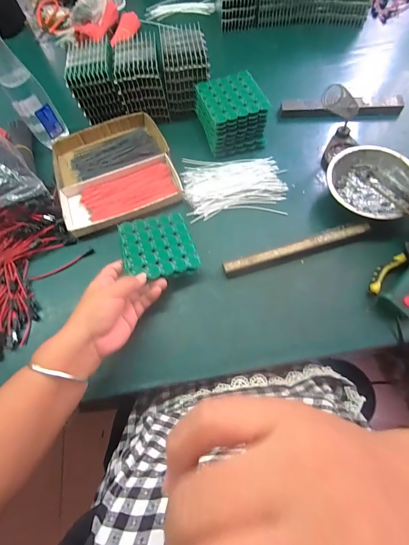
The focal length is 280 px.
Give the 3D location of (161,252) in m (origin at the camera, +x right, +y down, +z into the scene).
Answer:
(-0.059, -0.028, 0.385)

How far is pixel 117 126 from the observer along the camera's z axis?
516mm

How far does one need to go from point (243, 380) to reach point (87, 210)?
35.2 centimetres

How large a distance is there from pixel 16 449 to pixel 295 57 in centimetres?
78.3

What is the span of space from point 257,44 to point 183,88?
267 millimetres

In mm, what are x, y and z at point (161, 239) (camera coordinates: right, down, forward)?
(-61, -47, 399)

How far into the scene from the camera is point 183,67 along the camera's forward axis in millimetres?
471

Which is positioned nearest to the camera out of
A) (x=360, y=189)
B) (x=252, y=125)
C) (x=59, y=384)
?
(x=59, y=384)

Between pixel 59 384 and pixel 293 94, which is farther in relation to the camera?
pixel 293 94

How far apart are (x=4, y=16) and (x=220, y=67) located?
535 millimetres

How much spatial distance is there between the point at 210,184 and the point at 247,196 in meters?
0.065

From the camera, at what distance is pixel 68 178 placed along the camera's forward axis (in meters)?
0.489

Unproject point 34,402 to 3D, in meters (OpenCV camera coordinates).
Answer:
(-0.158, 0.121, 0.261)

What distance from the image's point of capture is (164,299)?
38.6cm

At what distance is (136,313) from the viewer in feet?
1.188

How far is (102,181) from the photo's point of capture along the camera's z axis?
471 millimetres

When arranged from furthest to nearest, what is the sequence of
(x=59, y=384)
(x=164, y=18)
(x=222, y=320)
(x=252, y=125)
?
(x=164, y=18)
(x=252, y=125)
(x=222, y=320)
(x=59, y=384)

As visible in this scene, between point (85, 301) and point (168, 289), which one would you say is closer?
point (85, 301)

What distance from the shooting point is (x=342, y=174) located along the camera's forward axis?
43.4 centimetres

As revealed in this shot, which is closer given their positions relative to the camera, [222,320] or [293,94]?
[222,320]

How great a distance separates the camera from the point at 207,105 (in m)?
0.454

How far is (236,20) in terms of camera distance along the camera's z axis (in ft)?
2.024

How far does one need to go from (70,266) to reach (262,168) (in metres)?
0.340
